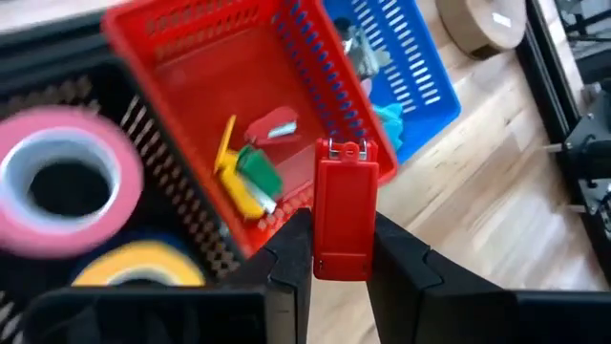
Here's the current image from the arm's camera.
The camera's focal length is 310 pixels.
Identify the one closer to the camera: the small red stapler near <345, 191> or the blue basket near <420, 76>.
small red stapler
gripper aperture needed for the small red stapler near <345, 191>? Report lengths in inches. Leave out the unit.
0.7
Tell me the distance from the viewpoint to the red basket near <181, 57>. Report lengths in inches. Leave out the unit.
8.1
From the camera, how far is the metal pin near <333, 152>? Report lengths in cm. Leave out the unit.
8.8
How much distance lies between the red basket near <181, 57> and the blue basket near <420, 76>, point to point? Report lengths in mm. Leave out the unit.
199
